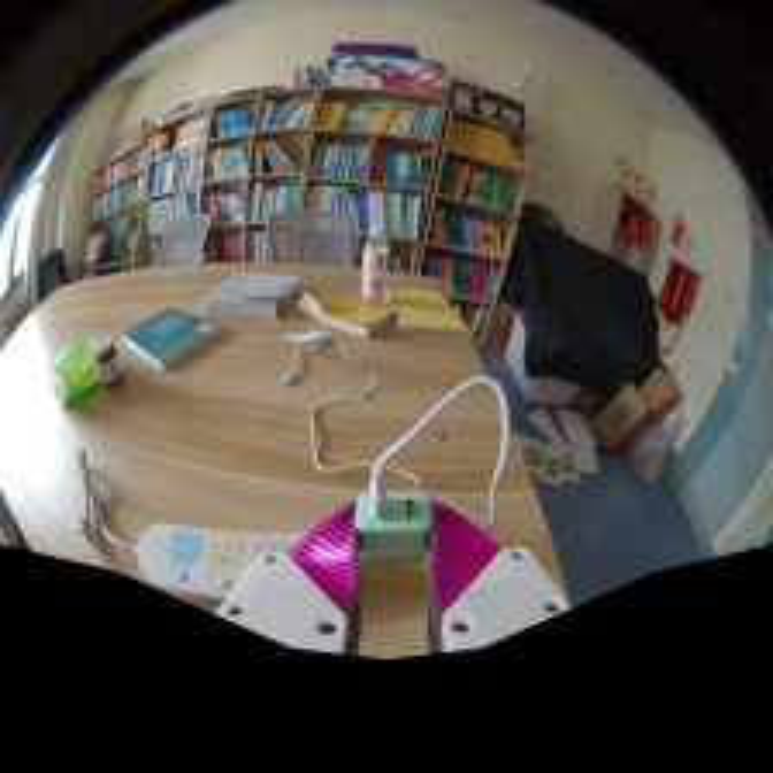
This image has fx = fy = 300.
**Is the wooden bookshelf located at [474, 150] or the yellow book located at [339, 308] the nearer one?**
the yellow book

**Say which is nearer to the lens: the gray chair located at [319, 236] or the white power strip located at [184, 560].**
the white power strip

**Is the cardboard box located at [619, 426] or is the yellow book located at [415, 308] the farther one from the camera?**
the cardboard box

